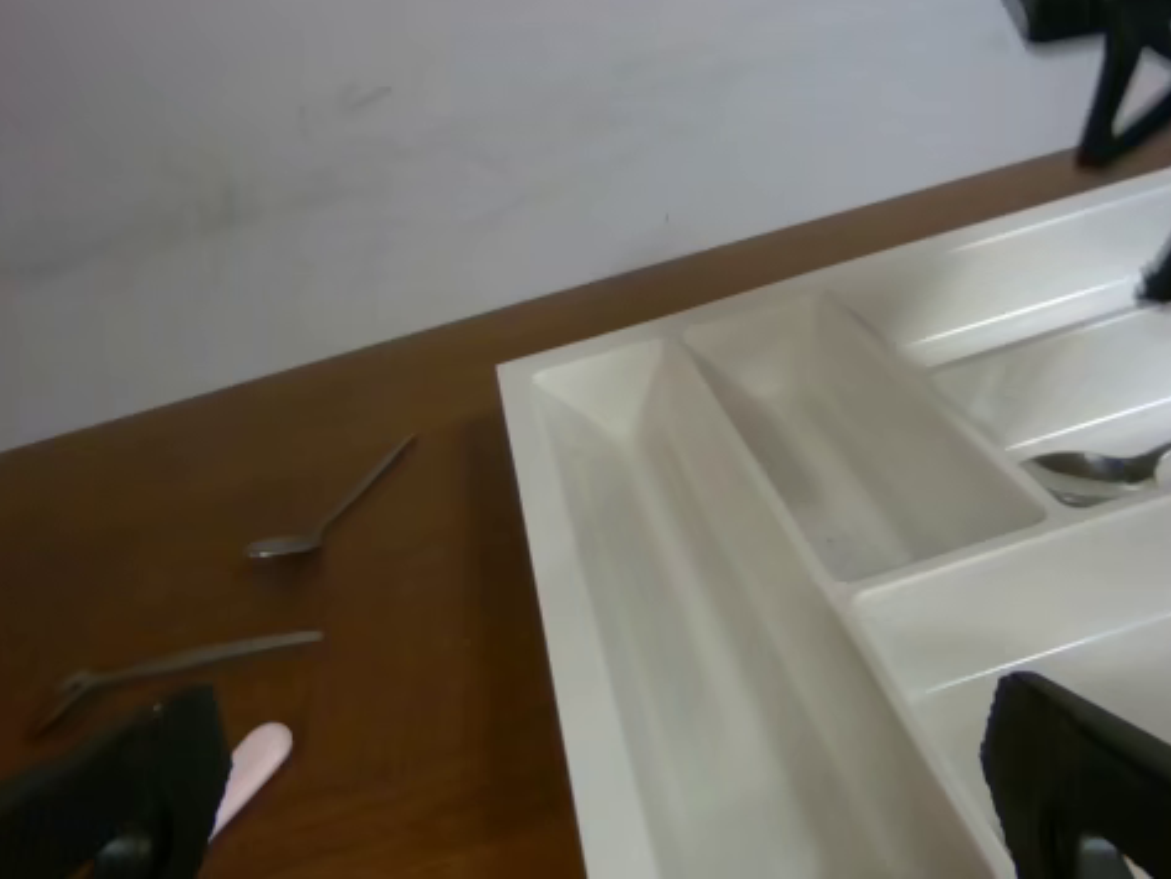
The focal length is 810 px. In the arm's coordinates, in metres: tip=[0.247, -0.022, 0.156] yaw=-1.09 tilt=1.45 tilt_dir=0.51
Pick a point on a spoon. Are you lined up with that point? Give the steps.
Spoon: pixel (1085, 479)
Spot straight below the gripper: below the picture
Gap right in the picture ≈ 0.172 m
Gap up in the picture ≈ 0.215 m
Picture right, in the arm's axes = (cos(yaw), sin(yaw)) = (cos(-1.09), sin(-1.09)) = (0.462, -0.887)
Picture up, in the arm's axes = (-sin(yaw), cos(yaw)) = (0.887, 0.462)
Move = gap right × picture right + gap up × picture up = 0.172 × (0.462, -0.887) + 0.215 × (0.887, 0.462) = (0.270, -0.053) m
Target = tip + move = (0.247, -0.022) + (0.270, -0.053) = (0.517, -0.075) m
Length of the move = √(0.270² + (-0.053)²) = 0.275 m
Lined up (within 0.02 m)? 0.275 ≥ 0.02, so no
